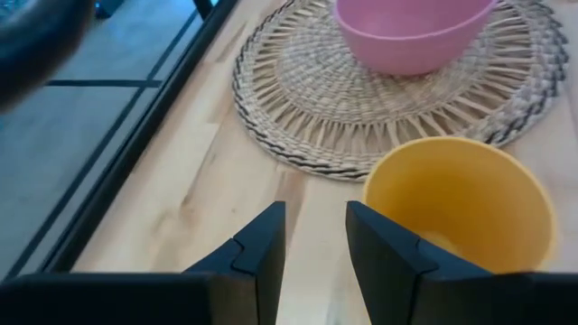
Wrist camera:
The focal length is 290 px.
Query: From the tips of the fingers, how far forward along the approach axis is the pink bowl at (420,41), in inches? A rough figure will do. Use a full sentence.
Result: To be level with the pink bowl at (420,41), the gripper must still advance 7 inches.
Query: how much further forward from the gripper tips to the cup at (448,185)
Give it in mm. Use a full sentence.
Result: Measured along the approach axis, the fingertips are short of the cup at (448,185) by 64 millimetres.
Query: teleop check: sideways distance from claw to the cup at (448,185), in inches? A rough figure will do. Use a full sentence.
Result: For the fingers to line up with the cup at (448,185), the hand should shift 3 inches to the right.
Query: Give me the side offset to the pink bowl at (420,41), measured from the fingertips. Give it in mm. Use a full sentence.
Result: Compared with the fingertips, the pink bowl at (420,41) sits off to the side by 100 millimetres to the right.
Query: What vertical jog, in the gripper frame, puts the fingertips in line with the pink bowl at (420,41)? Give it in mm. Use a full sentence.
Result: The TCP, moving up or down in the gripper frame to center on the pink bowl at (420,41), needs to go 70 millimetres up.
